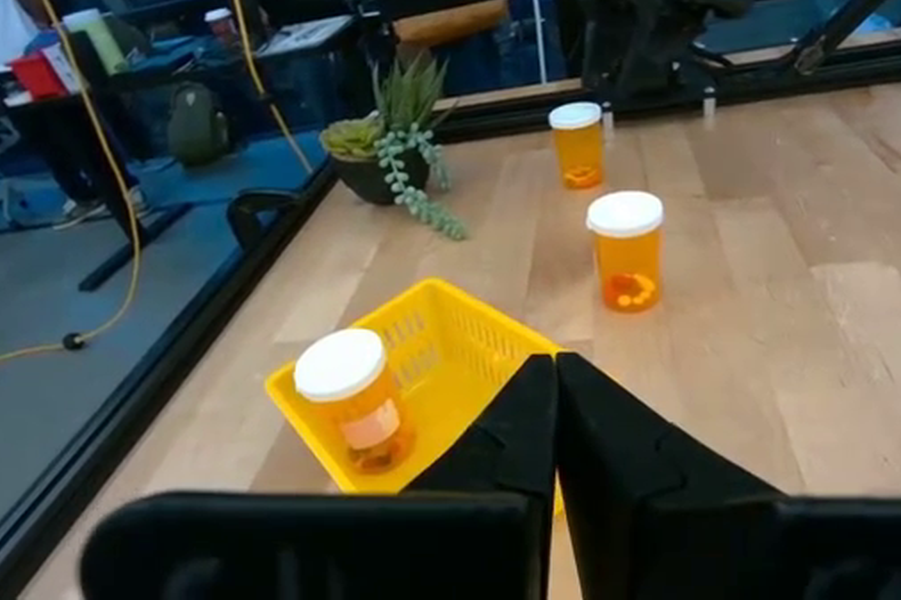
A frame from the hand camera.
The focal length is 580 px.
Compute the depth of the yellow basket at (456, 344) in camera coordinates. Report lengths in cm. No need to be exact. 35
Compute the depth of the orange pill bottle at (342, 376) in camera coordinates. Report lengths in cm. No need to be exact. 27
Edge to edge, how wide is the orange pill bottle at (342, 376) (cm)? No need to be exact. 4
How long is the orange pill bottle at (342, 376) (cm)? No need to be exact. 7
what is distance between the orange pill bottle at (342, 376) and the yellow basket at (456, 344)
Report lengths in cm. No need to be exact. 9
